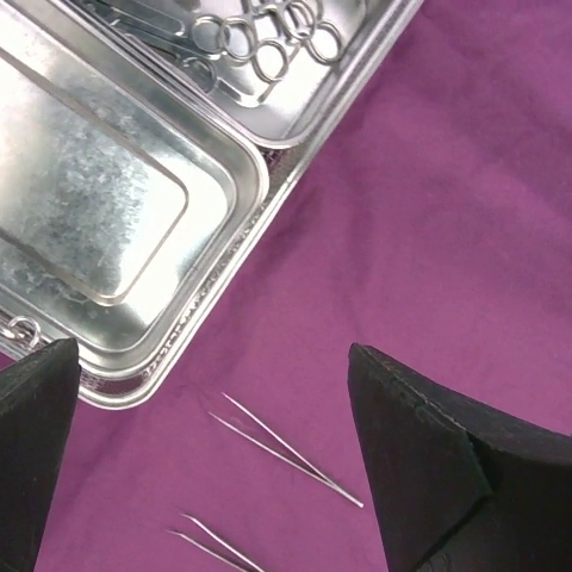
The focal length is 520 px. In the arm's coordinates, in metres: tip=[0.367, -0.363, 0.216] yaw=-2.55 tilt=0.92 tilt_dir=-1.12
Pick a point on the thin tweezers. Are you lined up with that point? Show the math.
Thin tweezers: pixel (299, 461)
Spot straight below the gripper: (169, 329)
Offset right in the picture ≈ 0.096 m
Offset up in the picture ≈ -0.094 m
Picture right, in the arm's axes = (cos(yaw), sin(yaw)) = (cos(-2.55), sin(-2.55)) = (-0.830, -0.558)
Picture up, in the arm's axes = (-sin(yaw), cos(yaw)) = (0.558, -0.830)
Move = offset right × picture right + offset up × picture up = 0.096 × (-0.830, -0.558) + (-0.094) × (0.558, -0.830) = (-0.132, 0.024) m
Goal = tip + move = (0.367, -0.363) + (-0.132, 0.024) = (0.235, -0.339) m
Distance to move = √((-0.132)² + 0.024²) = 0.134 m
Lined up (within 0.02 m)? 0.134 ≥ 0.02, so no
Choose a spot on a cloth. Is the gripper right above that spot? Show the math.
Cloth: pixel (513, 184)
Spot straight below the gripper: (169, 329)
Offset right in the picture ≈ 0.262 m
Offset up in the picture ≈ 0.106 m
Picture right, in the arm's axes = (cos(yaw), sin(yaw)) = (cos(-2.55), sin(-2.55)) = (-0.830, -0.558)
Picture up, in the arm's axes = (-sin(yaw), cos(yaw)) = (0.558, -0.830)
Move = offset right × picture right + offset up × picture up = 0.262 × (-0.830, -0.558) + 0.106 × (0.558, -0.830) = (-0.158, -0.234) m
Goal = tip + move = (0.367, -0.363) + (-0.158, -0.234) = (0.209, -0.597) m
Distance to move = √((-0.158)² + (-0.234)²) = 0.282 m
Lined up (within 0.02 m)? 0.282 ≥ 0.02, so no
